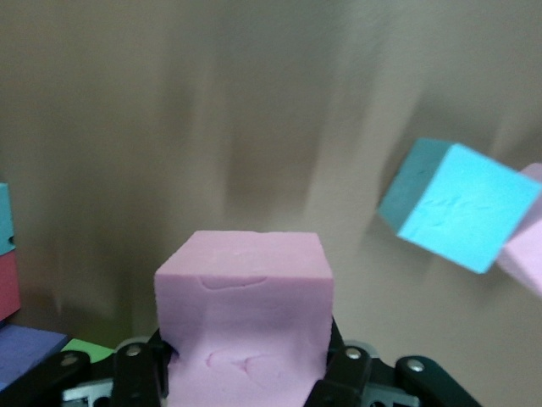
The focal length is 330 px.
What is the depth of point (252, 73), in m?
0.236
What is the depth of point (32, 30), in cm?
23.9
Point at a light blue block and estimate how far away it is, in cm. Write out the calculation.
Position in the image: (454, 203)
Endpoints: (433, 252), (481, 154)
Size in the image = sqrt((481 - 433)^2 + (252 - 154)^2) = 109 px
True size: about 6.3 cm
Distance = focal length * true size / size in the image = 330 * 6.3 / 109 = 19.1 cm
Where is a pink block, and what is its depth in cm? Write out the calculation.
Position in the image: (246, 297)
Endpoints: (158, 319), (331, 319)
Size in the image = 331 - 158 = 173 px
True size: about 6.2 cm
Distance = focal length * true size / size in the image = 330 * 6.2 / 173 = 11.8 cm
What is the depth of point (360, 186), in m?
0.251
